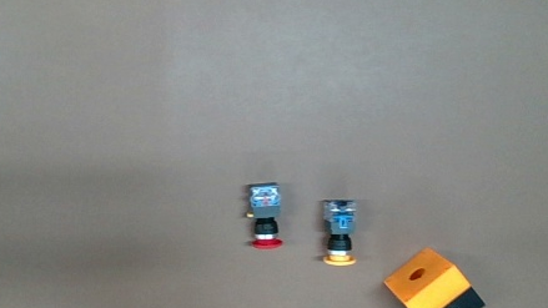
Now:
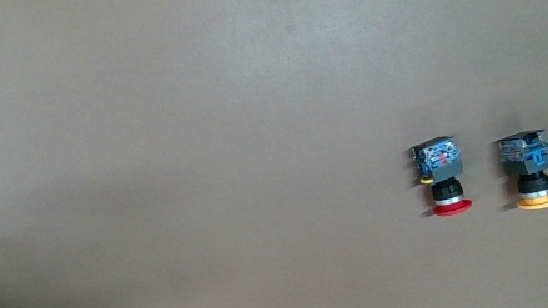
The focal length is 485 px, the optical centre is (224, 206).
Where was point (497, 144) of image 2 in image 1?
[322, 203]
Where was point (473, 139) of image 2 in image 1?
[303, 193]
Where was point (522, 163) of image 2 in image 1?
[330, 224]
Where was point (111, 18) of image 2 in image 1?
[26, 7]
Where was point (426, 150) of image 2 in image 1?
[253, 189]
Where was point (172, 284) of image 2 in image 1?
[23, 236]
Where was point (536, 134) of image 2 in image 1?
[346, 202]
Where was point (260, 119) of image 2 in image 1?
[128, 123]
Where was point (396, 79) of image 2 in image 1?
[249, 124]
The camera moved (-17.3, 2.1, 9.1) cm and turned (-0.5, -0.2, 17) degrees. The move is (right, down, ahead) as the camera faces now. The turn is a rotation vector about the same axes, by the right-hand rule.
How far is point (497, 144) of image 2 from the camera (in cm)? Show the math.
In image 1: (322, 203)
Lens distortion: small
With the camera's turn undone = (322, 203) rotated by (0.5, 0.2, -17) degrees = (318, 170)
Parallax in x = 318 − 497 = -179 px
Pixels from centre = 318 − 224 = 94 px
Depth = (focal length × move right − pixels from centre × move ahead) / parallax = (485 × (-17.3) − 94 × 9.1) / (-179) = (-8390.5 − 855.4) / (-179) = -9245.9 / (-179) = 51.7 cm
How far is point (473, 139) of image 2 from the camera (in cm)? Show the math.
In image 1: (303, 193)
Lens distortion: small
With the camera's turn undone = (303, 193) rotated by (0.5, 0.2, -17) degrees = (297, 166)
Parallax in x = 297 − 473 = -176 px
Pixels from centre = 297 − 224 = 73 px
Depth = (focal length × move right − pixels from centre × move ahead) / parallax = (485 × (-17.3) − 73 × 9.1) / (-176) = (-8390.5 − 664.3) / (-176) = -9054.8 / (-176) = 51.4 cm
